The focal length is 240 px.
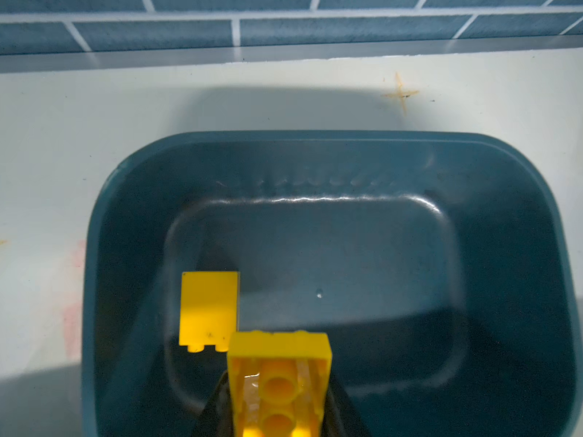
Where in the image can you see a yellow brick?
[278,374]

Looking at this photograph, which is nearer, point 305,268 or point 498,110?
point 305,268

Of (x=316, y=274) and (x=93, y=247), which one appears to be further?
(x=316, y=274)

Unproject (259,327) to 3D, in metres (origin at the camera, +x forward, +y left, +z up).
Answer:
(0.170, 0.023, -0.074)

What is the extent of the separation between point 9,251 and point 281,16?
25.7 cm

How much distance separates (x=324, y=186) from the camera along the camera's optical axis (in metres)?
0.182

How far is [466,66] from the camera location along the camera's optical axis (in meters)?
0.247

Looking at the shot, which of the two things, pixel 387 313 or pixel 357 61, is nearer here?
pixel 387 313

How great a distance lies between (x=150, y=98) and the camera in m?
0.193

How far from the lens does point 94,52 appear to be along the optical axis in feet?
0.655

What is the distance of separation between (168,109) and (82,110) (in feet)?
0.205

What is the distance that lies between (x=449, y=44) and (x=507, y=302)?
227 mm

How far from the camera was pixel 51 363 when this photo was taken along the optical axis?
0.479 feet

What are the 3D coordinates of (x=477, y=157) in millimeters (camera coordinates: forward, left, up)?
(156, -111, 33)

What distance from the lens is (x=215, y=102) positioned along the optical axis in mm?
201

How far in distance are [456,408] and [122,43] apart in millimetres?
352

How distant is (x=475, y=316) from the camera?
18.3cm

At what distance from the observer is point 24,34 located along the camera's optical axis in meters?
0.179
